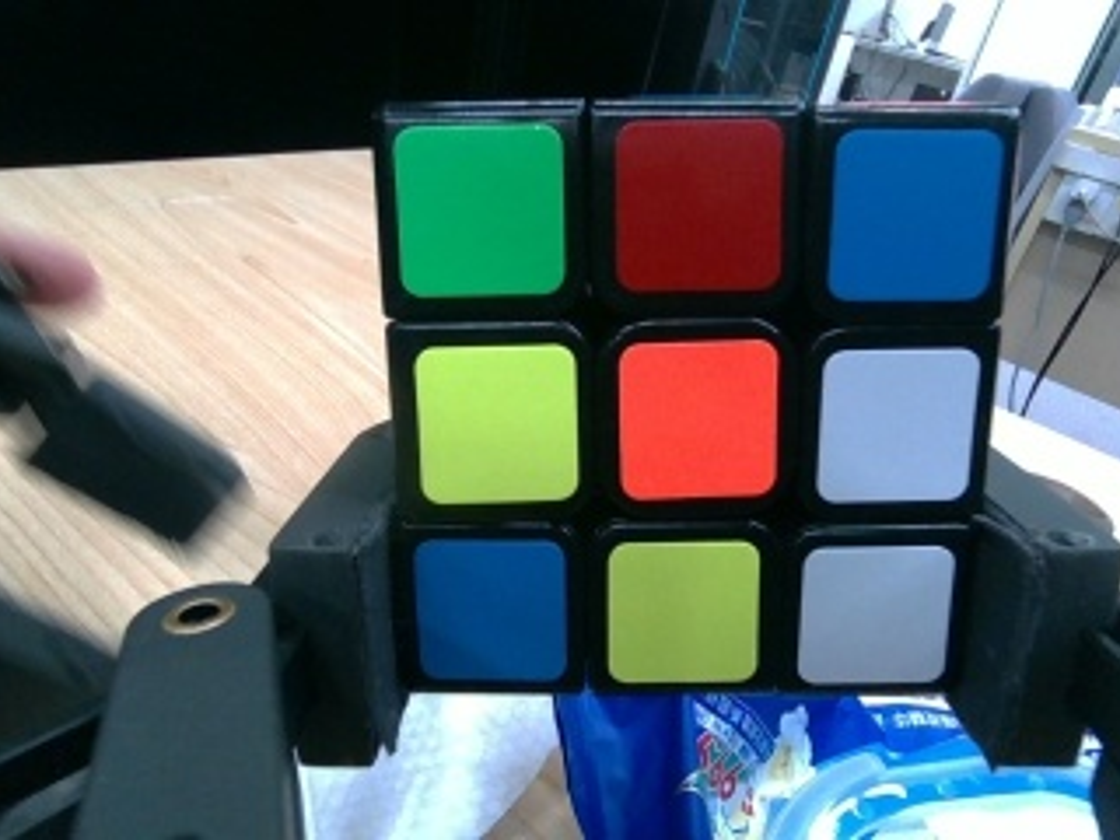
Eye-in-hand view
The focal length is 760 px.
Input: What's the range from the camera to the multicoloured puzzle cube?
Output: 6.8 cm
Input: What does the multicoloured puzzle cube measure across?
Output: 5.6 cm
